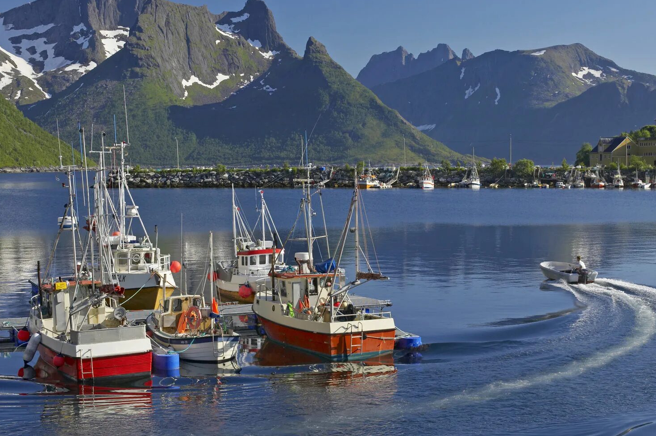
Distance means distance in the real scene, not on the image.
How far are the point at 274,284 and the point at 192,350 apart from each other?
5263 mm

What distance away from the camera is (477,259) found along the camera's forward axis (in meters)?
66.1

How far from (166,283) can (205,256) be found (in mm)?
21802

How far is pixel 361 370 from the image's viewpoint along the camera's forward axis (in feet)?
103

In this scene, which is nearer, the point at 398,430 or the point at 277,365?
the point at 398,430

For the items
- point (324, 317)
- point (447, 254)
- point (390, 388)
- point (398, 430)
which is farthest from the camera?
point (447, 254)

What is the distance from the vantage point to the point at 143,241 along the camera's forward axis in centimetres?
4848

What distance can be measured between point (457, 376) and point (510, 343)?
19.3 feet

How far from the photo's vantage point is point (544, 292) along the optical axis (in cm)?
4880

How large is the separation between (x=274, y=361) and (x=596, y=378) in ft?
43.2

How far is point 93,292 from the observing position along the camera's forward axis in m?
32.0

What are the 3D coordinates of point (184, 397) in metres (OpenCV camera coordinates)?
(-5.16, 6.48, 28.39)

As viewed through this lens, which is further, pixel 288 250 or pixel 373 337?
pixel 288 250

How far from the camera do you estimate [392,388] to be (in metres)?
28.8

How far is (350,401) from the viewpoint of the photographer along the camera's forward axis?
89.7ft

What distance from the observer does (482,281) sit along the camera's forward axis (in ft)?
177

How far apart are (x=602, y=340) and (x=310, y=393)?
14.7 m

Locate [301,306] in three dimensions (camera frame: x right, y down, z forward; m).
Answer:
(-1.19, 3.93, 34.64)

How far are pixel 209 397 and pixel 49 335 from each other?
8.36 m

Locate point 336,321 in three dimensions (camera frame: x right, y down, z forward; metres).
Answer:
(0.38, 4.42, 33.35)

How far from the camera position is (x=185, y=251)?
70.4 m

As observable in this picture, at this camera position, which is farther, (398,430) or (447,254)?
(447,254)

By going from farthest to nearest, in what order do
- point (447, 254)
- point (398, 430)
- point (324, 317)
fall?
point (447, 254) → point (324, 317) → point (398, 430)
